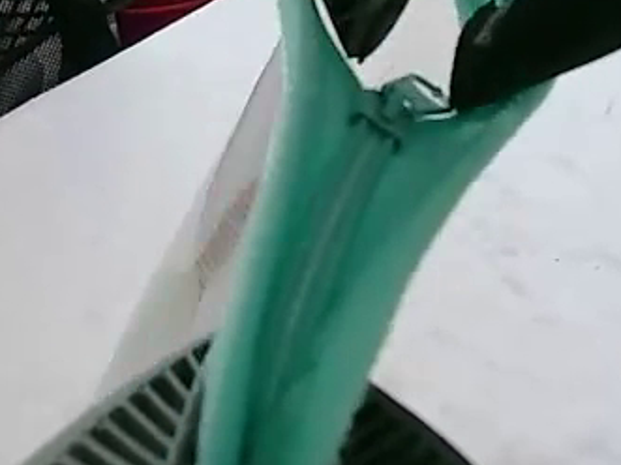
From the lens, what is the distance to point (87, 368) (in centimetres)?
35.0

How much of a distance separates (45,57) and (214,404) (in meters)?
0.770

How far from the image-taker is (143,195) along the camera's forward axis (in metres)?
0.436

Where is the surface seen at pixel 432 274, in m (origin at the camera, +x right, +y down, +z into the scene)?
(0.049, 0.017, 0.345)

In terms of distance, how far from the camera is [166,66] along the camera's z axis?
1.776 ft

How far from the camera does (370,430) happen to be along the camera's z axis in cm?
11.7

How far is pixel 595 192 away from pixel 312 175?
0.284 m

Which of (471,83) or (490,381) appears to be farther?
(490,381)

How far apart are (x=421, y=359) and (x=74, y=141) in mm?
276

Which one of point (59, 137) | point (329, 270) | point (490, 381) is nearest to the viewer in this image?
point (329, 270)

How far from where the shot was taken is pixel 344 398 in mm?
109

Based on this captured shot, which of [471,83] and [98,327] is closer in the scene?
[471,83]

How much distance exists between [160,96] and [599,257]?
0.945ft

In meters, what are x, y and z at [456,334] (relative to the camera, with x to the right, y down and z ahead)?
(0.054, 0.038, 0.319)

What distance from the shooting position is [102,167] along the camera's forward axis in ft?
1.534

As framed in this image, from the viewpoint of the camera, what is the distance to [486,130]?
10.8 cm

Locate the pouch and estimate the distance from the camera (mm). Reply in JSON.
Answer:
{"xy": [299, 293], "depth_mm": 105}

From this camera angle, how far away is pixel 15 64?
0.788m
